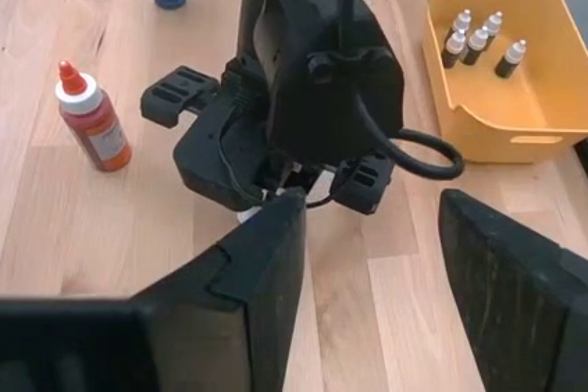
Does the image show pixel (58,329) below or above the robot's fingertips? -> Pixel (58,329) appears below the robot's fingertips in the image.
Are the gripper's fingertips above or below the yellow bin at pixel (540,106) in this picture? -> In the picture, the gripper's fingertips are below the yellow bin at pixel (540,106).
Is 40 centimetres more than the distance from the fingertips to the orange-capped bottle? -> Yep.
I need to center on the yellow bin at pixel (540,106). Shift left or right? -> right
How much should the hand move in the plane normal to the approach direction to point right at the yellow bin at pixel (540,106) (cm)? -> It's 21.5 centimetres right and 8.2 centimetres down.
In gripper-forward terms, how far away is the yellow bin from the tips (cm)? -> 37.0 centimetres in the pointing direction.
